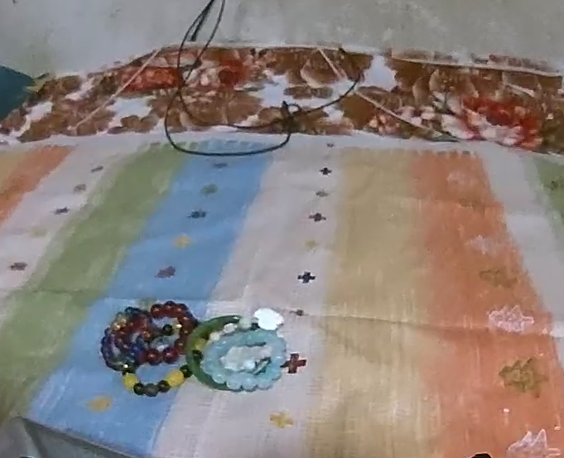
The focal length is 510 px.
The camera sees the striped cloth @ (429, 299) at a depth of 0.45 m.
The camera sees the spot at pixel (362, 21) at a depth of 0.99 m.
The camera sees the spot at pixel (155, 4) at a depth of 1.03 m.
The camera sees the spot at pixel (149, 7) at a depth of 1.03 m.
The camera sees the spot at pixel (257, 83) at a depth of 0.99 m.
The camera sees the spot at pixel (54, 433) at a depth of 0.26 m.
